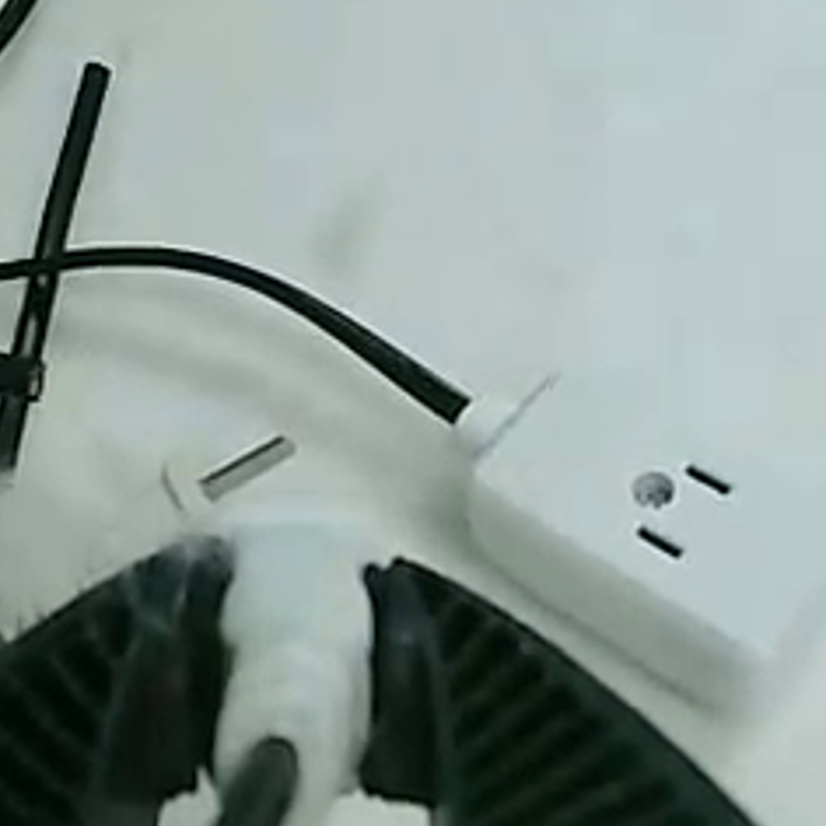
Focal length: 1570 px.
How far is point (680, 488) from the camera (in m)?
0.216
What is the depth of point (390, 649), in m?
0.120
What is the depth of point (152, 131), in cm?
30.3
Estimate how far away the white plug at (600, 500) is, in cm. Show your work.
Physical size ~ 5.8 cm
Endpoints: (468, 414), (815, 639)
Size in the image = sqrt((815 - 468)**2 + (639 - 414)**2) = 414 px
Distance = focal length * physical size / size in the image = 1570 * 5.8 / 414 = 22.0 cm
